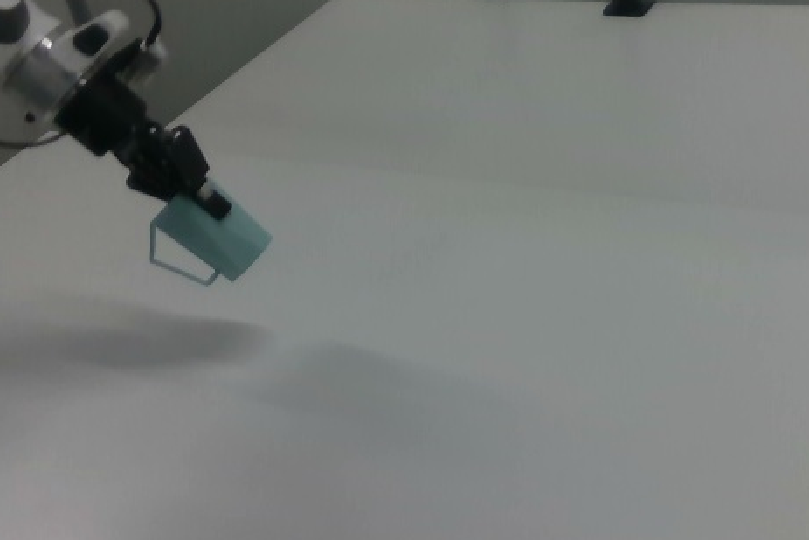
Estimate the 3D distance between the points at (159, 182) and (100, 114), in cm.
9.3
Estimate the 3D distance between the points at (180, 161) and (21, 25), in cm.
18.9
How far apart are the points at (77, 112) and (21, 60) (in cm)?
6.8
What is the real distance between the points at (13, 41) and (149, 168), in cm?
19.4
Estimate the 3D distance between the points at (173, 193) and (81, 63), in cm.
16.0
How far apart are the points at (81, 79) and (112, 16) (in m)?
0.068
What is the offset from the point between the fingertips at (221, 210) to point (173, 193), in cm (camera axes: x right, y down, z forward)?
-4.6, -1.8, -1.0
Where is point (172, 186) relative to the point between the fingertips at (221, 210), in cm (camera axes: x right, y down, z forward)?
-4.6, -2.4, -1.9
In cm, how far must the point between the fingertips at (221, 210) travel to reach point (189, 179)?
5.7
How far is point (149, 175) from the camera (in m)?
1.081
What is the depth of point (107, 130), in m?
1.031
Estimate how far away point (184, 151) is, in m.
1.047
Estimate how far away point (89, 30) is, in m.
1.007
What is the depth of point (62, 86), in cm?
100.9
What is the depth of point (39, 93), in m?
1.009
